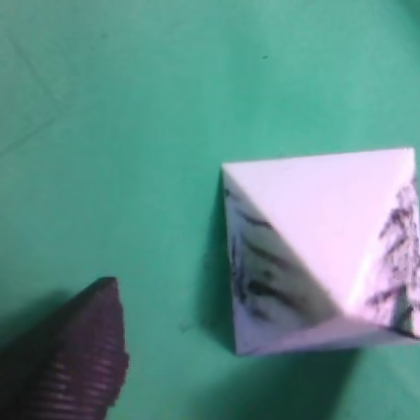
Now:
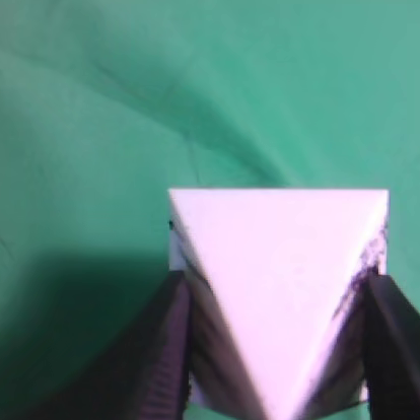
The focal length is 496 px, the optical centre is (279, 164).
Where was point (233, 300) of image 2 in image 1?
moved
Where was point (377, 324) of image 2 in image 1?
on the gripper
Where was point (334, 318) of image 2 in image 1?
moved
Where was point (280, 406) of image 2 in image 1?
moved
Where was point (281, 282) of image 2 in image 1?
moved
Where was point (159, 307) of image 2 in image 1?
on the gripper
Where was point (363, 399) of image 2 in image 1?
on the gripper
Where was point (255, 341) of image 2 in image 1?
moved
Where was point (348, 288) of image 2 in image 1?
moved
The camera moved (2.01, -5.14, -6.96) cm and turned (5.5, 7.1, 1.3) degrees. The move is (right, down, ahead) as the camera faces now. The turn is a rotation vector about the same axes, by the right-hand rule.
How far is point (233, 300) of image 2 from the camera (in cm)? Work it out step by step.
Same point in image 1: it moved, so can't triangulate
Depth by eye ~ 10.0 cm
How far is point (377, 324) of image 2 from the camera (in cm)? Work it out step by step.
Same point in image 1: it moves with the camera, so can't triangulate
Depth by eye ~ 9.5 cm
